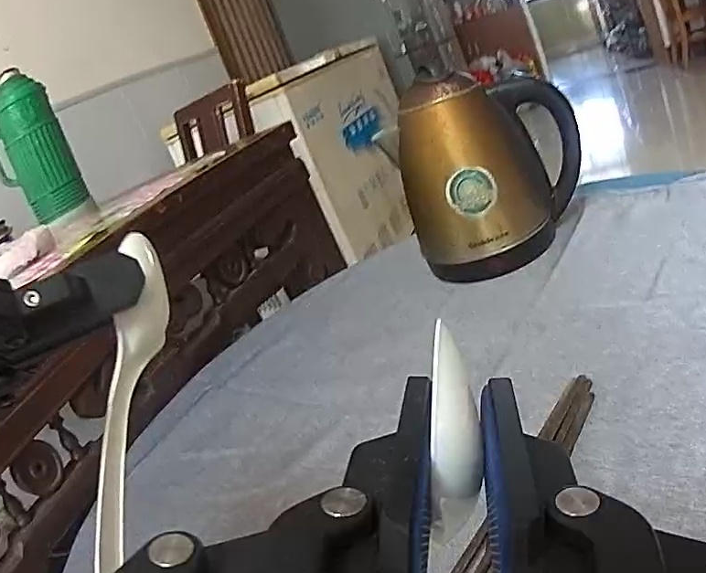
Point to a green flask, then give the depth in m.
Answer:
(36,151), 0.918 m

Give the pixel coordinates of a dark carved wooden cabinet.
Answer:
(223,242)

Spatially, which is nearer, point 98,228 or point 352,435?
point 352,435

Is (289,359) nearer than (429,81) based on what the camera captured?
No

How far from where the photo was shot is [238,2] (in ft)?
8.570

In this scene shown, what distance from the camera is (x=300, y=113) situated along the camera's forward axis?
1761mm

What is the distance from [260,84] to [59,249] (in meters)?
1.138

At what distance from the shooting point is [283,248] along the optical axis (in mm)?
943

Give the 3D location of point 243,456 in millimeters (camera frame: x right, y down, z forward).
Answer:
(-103, 154, 493)

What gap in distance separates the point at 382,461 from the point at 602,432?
0.969ft

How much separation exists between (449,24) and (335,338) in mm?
3884

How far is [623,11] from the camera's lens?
3.828 metres

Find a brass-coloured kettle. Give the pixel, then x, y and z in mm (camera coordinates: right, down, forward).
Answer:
[479,187], at (127, -100, 554)

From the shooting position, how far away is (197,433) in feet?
1.844

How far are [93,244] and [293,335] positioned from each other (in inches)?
10.51

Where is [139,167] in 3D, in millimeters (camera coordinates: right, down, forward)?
(-799, -418, 1941)

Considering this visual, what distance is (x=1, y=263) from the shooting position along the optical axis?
71.9cm

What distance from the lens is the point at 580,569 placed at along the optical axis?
67mm

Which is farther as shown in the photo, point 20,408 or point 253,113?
point 253,113

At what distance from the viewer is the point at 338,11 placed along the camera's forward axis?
270.1 cm
